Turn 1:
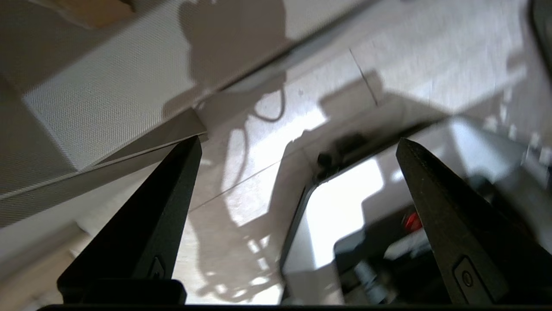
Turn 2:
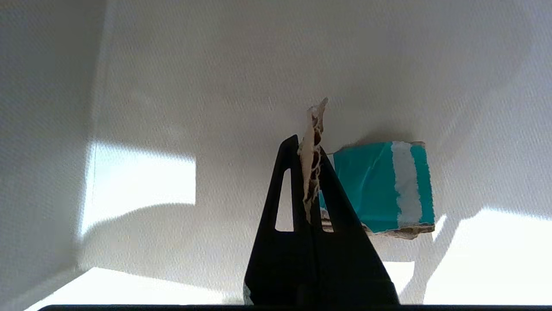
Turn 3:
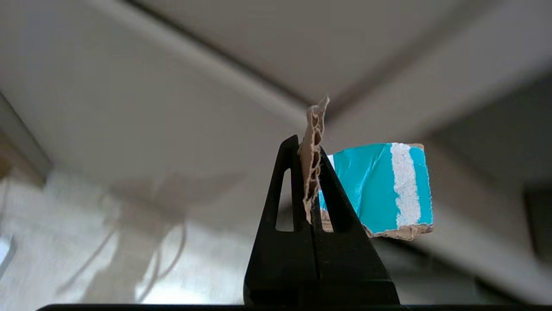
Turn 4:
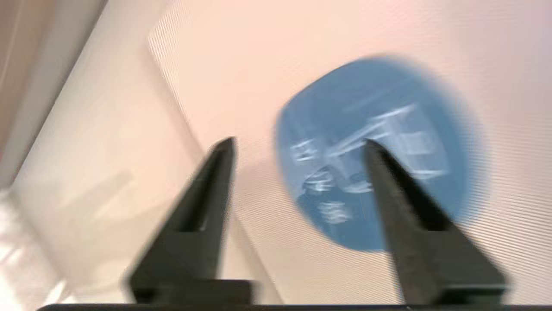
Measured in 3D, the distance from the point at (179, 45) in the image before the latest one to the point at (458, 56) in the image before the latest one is 19.2 centimetres.
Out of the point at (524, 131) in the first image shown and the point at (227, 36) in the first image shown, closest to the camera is the point at (227, 36) in the first image shown.
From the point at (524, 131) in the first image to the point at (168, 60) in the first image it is 87.7 centimetres.
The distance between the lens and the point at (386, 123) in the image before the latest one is 22.2 centimetres.
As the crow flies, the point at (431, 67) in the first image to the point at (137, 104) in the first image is 65.4 centimetres.
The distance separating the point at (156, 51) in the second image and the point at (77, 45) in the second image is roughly 4.5 centimetres.
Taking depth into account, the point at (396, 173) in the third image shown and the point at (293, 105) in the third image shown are 14.5 centimetres apart.
